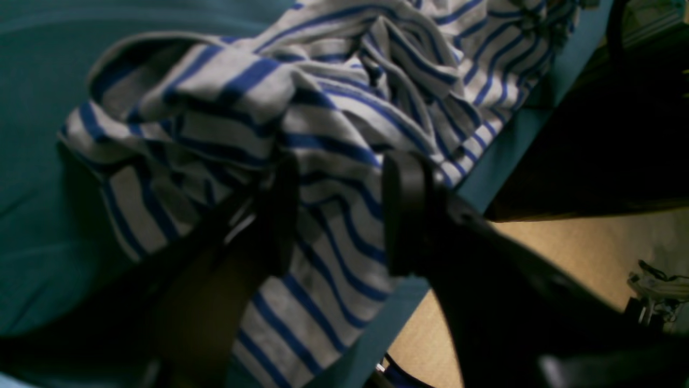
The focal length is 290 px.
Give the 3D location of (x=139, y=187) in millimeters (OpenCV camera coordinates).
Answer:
(-103, -4, 142)

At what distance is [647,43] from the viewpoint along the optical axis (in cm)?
51.0

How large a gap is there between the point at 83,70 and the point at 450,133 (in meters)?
0.239

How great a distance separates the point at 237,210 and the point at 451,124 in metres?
0.191

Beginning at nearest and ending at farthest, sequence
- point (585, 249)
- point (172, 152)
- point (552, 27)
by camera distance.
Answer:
point (172, 152) < point (552, 27) < point (585, 249)

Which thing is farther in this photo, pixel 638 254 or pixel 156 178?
pixel 638 254

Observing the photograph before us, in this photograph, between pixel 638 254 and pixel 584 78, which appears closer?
pixel 584 78

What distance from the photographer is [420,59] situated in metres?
0.192

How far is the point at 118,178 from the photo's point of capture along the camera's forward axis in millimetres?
141

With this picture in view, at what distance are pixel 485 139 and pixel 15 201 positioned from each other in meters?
0.310

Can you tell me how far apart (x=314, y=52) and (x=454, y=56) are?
0.102 meters

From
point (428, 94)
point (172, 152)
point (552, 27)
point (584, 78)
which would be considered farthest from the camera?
point (584, 78)

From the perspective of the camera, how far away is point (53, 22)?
162mm

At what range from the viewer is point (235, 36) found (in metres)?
0.194

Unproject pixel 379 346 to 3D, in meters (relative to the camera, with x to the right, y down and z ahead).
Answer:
(0.021, 0.104, 0.204)

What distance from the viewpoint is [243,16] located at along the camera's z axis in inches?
7.76

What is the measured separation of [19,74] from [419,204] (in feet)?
0.726

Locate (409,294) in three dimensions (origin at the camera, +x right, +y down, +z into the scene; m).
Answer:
(0.044, 0.072, 0.217)

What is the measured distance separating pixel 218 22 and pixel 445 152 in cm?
18.4

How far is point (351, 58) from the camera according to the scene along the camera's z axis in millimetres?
184

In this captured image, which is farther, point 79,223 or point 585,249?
point 585,249

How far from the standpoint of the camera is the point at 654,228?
5.221 ft

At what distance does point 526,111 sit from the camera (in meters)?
0.278
